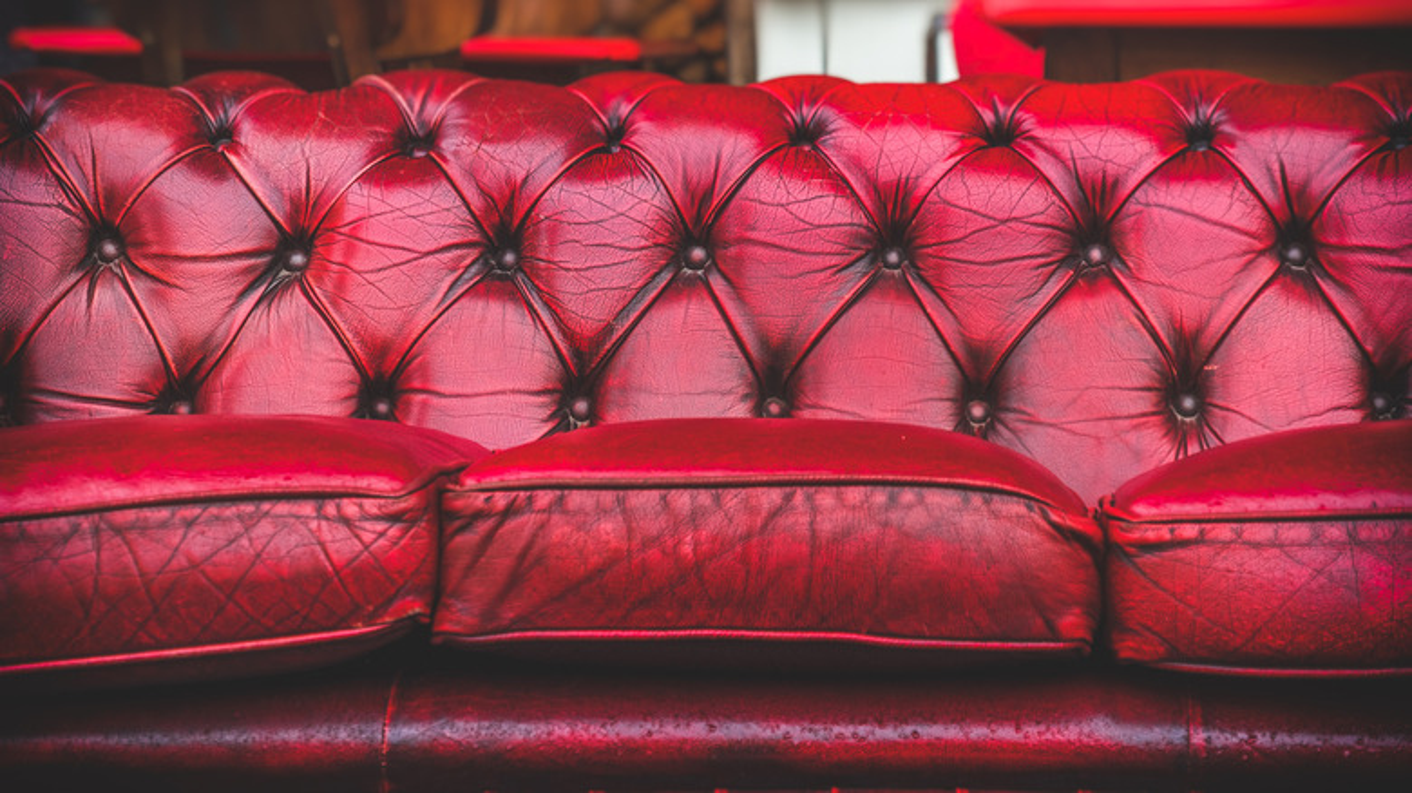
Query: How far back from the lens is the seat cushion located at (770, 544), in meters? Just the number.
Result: 0.961
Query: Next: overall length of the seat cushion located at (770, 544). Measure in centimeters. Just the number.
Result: 57.0
